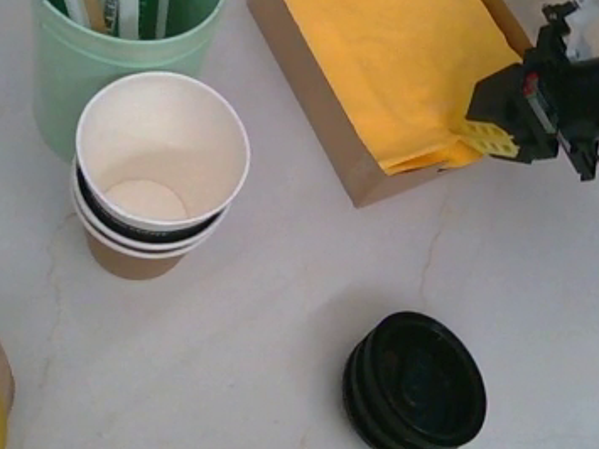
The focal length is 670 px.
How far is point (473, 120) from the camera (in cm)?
49.3
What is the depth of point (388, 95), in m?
0.532
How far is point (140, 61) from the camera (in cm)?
34.7
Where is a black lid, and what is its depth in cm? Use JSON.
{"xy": [412, 382], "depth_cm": 43.2}
